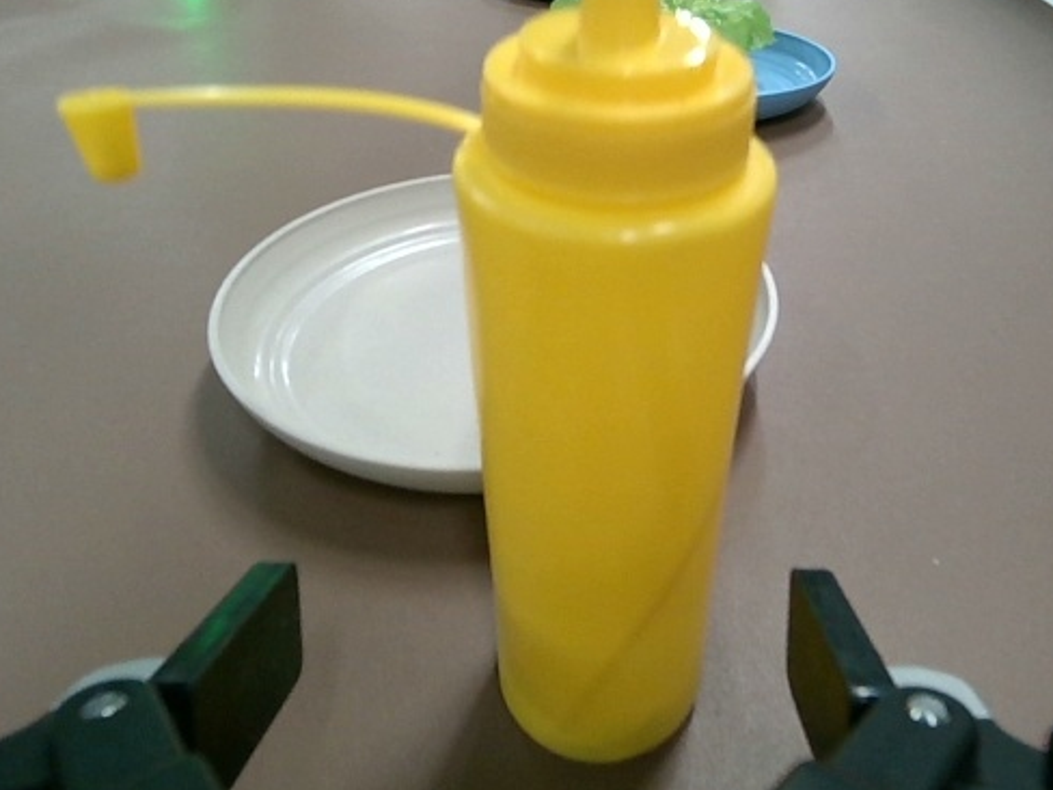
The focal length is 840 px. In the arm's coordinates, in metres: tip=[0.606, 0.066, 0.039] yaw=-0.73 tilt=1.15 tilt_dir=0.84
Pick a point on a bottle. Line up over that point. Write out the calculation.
Bottle: at (611, 320)
Spot straight below the gripper: (552, 586)
Gap right in the image ≈ 0.011 m
Gap up in the image ≈ -0.018 m (as if seen from straight overhead; perspective puts the point's pixel above the landing spot)
Image right, in the arm's axes = (cos(yaw), sin(yaw)) = (cos(-0.73), sin(-0.73)) = (0.745, -0.667)
Image up, in the arm's axes = (-sin(yaw), cos(yaw)) = (0.667, 0.745)
Move = gap right × image right + gap up × image up = 0.011 × (0.745, -0.667) + (-0.018) × (0.667, 0.745) = (-0.004, -0.021) m
New position = tip + move = (0.606, 0.066) + (-0.004, -0.021) = (0.602, 0.045) m
Distance to move = √((-0.004)² + (-0.021)²) = 0.021 m
Lined up already (within 0.02 m)? 0.021 ≥ 0.02, so no
